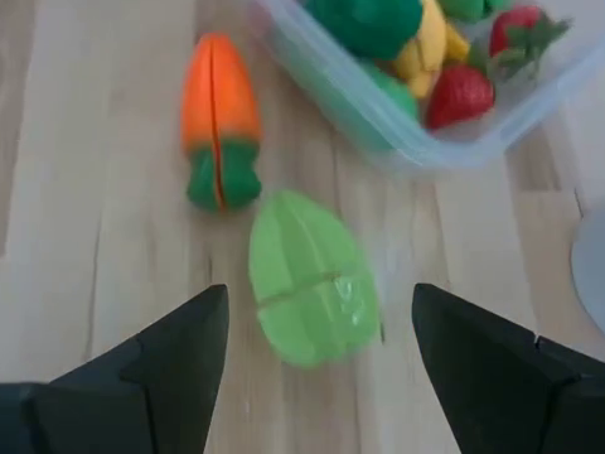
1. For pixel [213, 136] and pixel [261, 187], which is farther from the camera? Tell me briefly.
Of pixel [213, 136] and pixel [261, 187], the more distant from the viewpoint is pixel [261, 187].
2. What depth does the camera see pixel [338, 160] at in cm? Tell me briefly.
From where the picture was taken, pixel [338, 160] is about 22.4 centimetres away.
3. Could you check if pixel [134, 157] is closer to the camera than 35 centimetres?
Yep.
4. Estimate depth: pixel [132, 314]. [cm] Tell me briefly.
From the viewpoint of this photo, pixel [132, 314] is 19.0 centimetres away.
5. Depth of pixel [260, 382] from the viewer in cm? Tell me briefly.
In camera coordinates, pixel [260, 382] has a depth of 19.0 centimetres.
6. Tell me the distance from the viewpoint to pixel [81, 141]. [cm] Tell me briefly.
From the viewpoint of this photo, pixel [81, 141] is 20.7 centimetres away.
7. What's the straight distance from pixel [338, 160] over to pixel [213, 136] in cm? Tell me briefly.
The segment joining pixel [338, 160] and pixel [213, 136] has a length of 7.3 centimetres.
